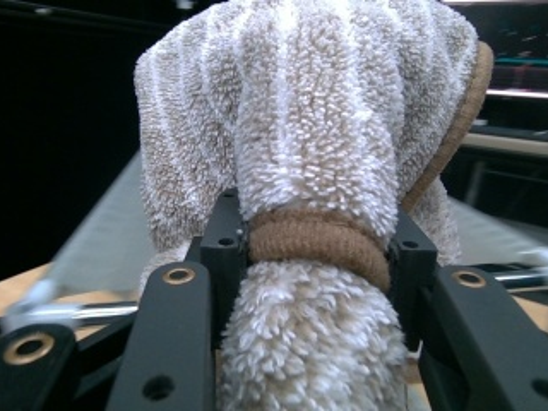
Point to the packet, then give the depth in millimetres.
no packet visible

Can you tell how far point x=379, y=334 is from the camera? I need it in millimetres. Digits only.
68

Work out how far the towel at x=312, y=110 is from the camera's viewpoint. I need it in millimetres. Digits only.
86

closer one? point x=220, y=17 / point x=276, y=129
point x=276, y=129

